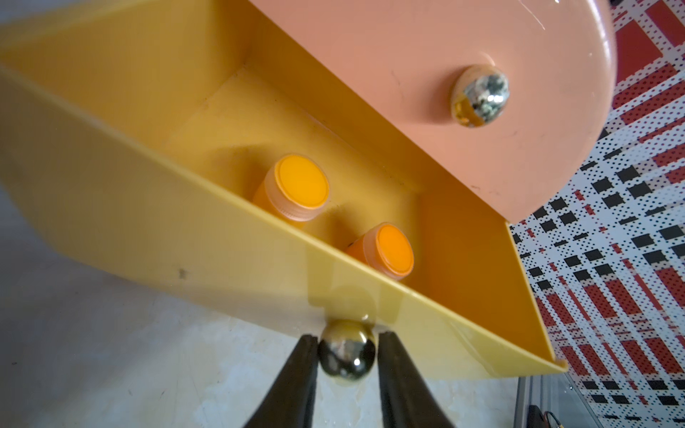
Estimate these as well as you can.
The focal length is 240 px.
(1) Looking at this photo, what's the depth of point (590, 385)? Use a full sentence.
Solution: Looking through the camera, point (590, 385) is about 523 millimetres away.
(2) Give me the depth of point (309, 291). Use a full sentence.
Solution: Relative to the camera, point (309, 291) sits at a depth of 80 millimetres.
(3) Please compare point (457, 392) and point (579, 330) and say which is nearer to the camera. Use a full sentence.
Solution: In this photo, of point (457, 392) and point (579, 330), the one closer to the camera is point (457, 392).
